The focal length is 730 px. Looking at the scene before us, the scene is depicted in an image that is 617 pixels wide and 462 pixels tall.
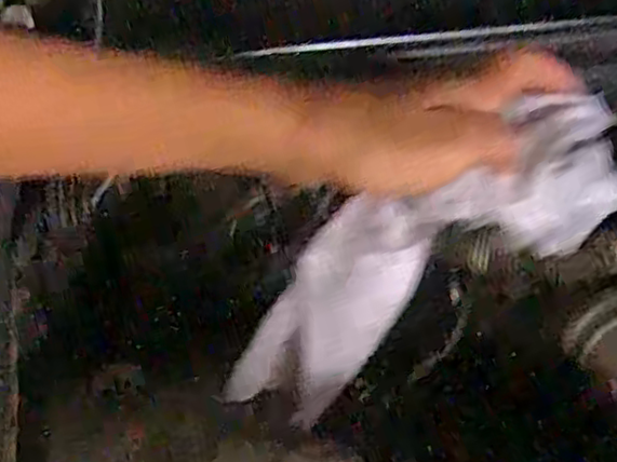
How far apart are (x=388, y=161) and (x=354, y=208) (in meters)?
0.075

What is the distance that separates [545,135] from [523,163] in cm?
1.9

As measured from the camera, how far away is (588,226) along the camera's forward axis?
1.304ft

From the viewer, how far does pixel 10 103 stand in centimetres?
29.2

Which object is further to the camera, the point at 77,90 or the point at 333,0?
the point at 333,0

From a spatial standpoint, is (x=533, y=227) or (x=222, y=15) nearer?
(x=533, y=227)

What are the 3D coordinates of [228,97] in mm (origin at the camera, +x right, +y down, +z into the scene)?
(-33, -56, 305)

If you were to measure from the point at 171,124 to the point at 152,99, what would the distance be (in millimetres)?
15

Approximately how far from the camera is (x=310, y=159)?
31.3cm

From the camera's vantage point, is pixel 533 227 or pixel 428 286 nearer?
pixel 533 227

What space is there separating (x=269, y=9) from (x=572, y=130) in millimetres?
411

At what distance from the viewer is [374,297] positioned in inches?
16.89

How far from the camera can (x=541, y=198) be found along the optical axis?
1.217 feet

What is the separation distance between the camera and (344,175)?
320 mm

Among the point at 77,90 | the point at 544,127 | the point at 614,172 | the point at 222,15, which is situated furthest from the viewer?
the point at 222,15

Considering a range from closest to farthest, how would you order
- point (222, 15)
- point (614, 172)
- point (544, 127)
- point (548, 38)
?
1. point (544, 127)
2. point (614, 172)
3. point (548, 38)
4. point (222, 15)

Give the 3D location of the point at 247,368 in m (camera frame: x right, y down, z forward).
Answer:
(-0.038, 0.086, 0.455)

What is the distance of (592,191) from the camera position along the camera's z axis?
1.299ft

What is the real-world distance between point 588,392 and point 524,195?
439 millimetres

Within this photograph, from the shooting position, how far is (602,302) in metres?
0.739

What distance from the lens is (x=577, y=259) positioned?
2.465ft

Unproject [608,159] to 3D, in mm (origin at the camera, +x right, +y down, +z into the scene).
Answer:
(159, -38, 396)
